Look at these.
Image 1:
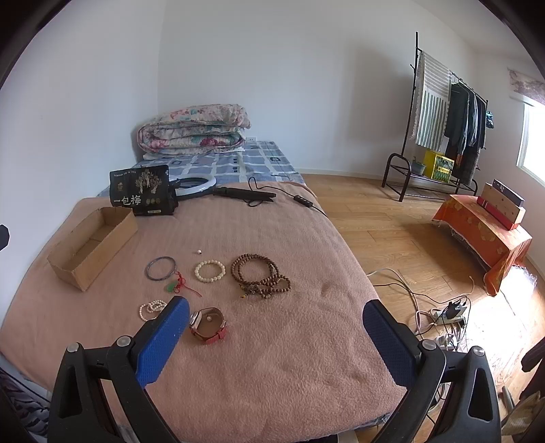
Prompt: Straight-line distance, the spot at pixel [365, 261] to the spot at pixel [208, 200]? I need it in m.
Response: around 0.779 meters

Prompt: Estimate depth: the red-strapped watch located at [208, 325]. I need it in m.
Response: around 0.309 meters

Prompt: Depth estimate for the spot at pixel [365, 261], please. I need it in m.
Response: around 0.971 meters

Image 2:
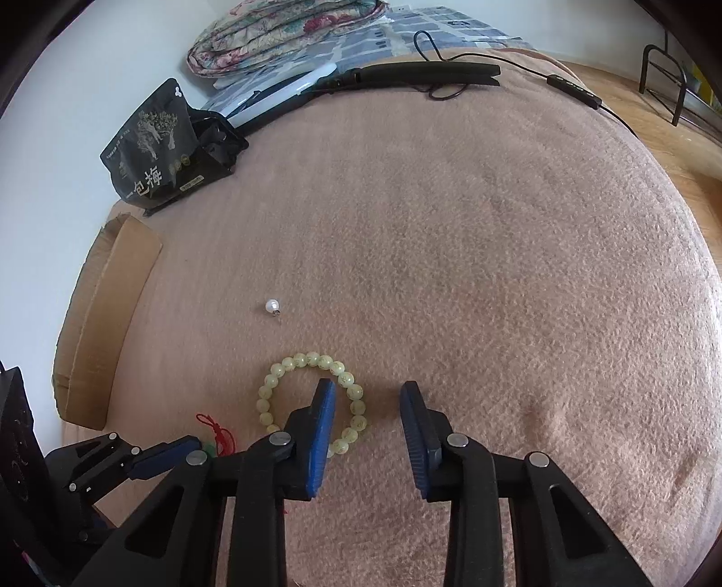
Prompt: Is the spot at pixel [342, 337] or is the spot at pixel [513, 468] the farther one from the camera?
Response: the spot at pixel [342, 337]

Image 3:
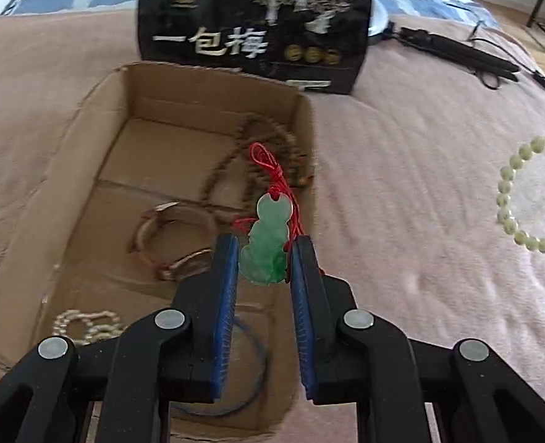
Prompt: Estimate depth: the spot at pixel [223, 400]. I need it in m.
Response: around 0.219 meters

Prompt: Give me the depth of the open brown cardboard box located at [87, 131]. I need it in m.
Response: around 0.262 meters

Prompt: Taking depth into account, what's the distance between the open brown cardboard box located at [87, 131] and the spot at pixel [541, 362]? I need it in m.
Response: around 0.424 meters

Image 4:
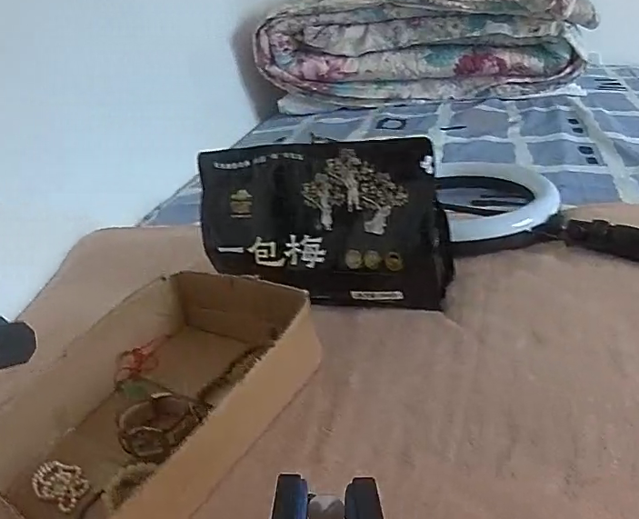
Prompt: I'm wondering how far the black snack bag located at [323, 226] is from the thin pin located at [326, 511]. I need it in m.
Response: around 0.401 meters

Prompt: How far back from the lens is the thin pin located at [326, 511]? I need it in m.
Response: around 0.121 meters

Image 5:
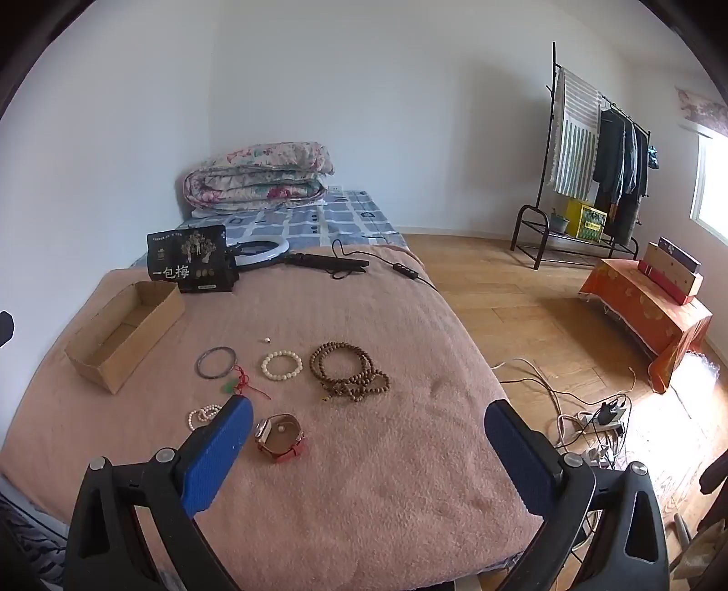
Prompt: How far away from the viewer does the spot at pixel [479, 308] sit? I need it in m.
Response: around 1.194 meters

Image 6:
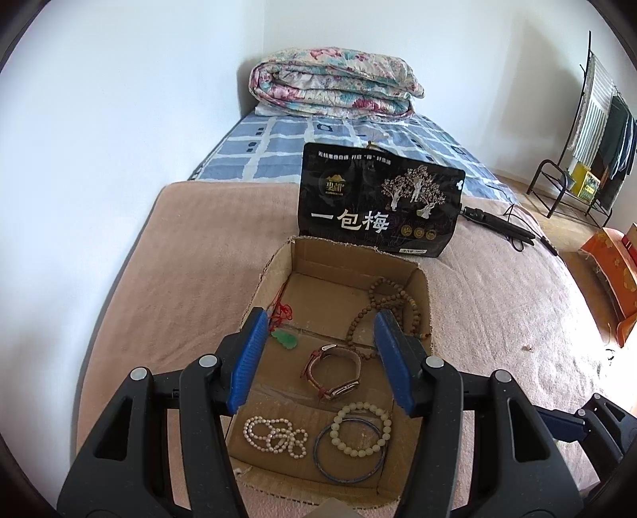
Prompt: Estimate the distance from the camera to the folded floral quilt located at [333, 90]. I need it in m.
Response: around 0.867 meters

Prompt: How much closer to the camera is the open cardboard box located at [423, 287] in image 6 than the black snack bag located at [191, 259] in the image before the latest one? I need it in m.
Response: 0.289 meters

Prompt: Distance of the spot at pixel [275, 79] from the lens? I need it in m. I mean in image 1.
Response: around 1.396 meters

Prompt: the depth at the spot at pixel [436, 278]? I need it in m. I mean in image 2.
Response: around 0.141 meters

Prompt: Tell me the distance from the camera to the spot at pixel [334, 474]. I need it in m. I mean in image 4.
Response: around 0.348 meters

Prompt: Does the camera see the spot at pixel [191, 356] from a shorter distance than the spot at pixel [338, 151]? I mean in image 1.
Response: yep

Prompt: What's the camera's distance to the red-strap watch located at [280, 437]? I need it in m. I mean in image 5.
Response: around 0.309 meters

